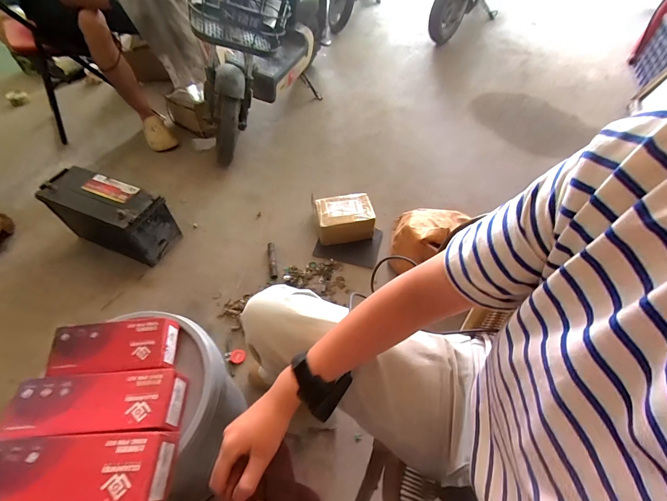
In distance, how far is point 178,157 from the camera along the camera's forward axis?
4.532ft

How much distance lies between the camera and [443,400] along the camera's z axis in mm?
446

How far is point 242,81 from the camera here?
1.200 m

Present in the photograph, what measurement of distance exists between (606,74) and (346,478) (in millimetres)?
2646

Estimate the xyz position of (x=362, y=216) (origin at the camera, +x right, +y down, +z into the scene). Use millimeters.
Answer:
(99, -116, 1108)

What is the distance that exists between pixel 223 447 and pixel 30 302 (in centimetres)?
108.2

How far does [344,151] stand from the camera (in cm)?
155.9

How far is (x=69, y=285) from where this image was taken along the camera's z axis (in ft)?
3.555

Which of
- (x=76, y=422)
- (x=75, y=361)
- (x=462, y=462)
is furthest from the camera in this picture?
(x=75, y=361)

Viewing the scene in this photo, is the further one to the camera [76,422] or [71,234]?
[71,234]

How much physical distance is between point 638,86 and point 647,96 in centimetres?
26.3

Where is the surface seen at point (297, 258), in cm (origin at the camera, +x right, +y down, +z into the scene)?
(-12.6, 3.0, 113.0)

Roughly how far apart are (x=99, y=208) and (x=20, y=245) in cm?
49.2

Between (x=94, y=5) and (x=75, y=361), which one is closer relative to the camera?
(x=75, y=361)

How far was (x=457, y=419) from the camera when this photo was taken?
1.432 ft

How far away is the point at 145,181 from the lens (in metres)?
1.307

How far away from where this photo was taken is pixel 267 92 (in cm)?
143.6

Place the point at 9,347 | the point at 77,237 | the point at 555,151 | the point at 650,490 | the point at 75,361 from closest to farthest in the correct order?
1. the point at 650,490
2. the point at 75,361
3. the point at 9,347
4. the point at 77,237
5. the point at 555,151

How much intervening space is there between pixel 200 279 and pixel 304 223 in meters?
0.409

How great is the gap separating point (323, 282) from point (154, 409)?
0.662 metres

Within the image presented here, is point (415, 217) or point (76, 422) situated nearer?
point (76, 422)

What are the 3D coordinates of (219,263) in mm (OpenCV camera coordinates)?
(-402, 47, 1137)

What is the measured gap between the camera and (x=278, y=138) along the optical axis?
1468 mm
